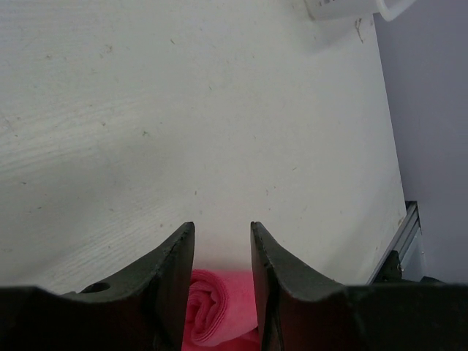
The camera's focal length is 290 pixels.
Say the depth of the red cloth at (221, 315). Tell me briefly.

It's about 211 millimetres away.

